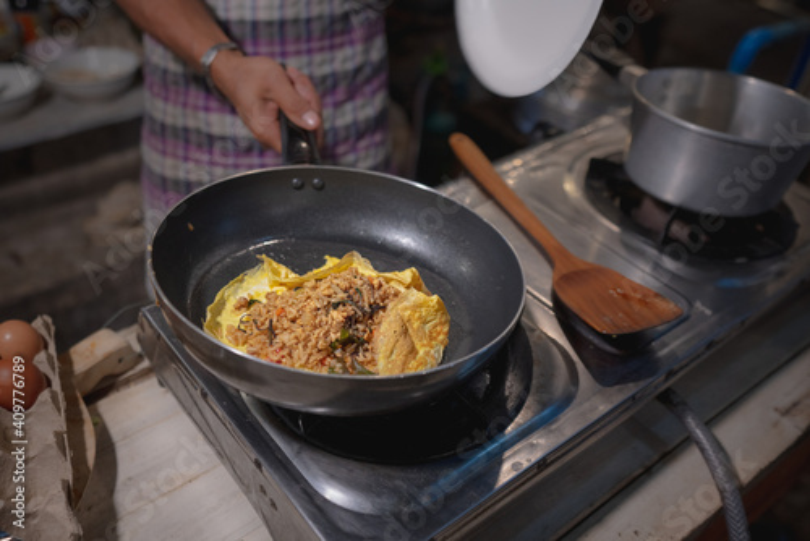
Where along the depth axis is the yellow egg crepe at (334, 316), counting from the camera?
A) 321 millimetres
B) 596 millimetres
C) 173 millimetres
B) 596 millimetres
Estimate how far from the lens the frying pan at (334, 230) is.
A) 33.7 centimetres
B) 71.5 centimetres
B) 71.5 centimetres
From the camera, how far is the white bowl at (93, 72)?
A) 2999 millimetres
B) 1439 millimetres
B) 1439 millimetres
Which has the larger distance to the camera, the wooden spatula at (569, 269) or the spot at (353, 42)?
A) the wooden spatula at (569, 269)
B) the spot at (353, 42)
B) the spot at (353, 42)
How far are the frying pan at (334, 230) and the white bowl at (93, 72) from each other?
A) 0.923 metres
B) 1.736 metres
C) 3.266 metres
A) 0.923 metres
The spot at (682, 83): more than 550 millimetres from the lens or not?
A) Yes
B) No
A) Yes
